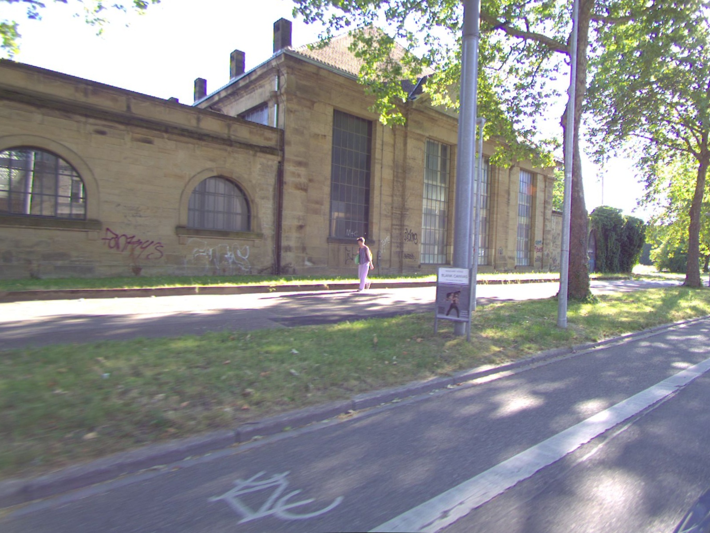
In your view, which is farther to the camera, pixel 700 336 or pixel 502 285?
pixel 502 285

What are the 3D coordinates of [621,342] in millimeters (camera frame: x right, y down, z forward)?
(5362, 1459, 8623)

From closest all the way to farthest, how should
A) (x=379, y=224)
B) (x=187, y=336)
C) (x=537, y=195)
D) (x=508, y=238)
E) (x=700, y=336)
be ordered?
(x=187, y=336) < (x=700, y=336) < (x=379, y=224) < (x=508, y=238) < (x=537, y=195)

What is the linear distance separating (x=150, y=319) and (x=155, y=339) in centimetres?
188

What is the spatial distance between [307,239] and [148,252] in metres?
5.82

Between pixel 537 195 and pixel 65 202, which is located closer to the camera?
pixel 65 202

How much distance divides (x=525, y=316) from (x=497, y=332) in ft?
6.95

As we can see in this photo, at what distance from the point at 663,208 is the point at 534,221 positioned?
2617 cm

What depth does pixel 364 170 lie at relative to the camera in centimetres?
1961

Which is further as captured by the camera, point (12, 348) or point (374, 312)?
point (374, 312)

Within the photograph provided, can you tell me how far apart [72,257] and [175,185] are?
351 cm

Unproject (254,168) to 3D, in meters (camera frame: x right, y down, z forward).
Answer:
(-3.60, -3.43, 16.08)

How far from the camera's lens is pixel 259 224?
1626 cm

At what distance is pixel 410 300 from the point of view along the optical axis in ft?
40.9

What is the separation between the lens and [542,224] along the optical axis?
30331mm

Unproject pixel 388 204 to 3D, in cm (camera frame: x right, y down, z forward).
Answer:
(160, -276, 2042)

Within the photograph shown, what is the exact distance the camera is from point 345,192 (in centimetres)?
1925

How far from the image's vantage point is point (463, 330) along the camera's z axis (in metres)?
7.66

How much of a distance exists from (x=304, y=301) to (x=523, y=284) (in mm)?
12911

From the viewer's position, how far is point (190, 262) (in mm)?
14754

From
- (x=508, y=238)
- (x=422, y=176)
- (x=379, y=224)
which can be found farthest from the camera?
(x=508, y=238)

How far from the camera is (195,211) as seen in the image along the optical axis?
15.1 m

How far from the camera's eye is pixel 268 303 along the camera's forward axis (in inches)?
423
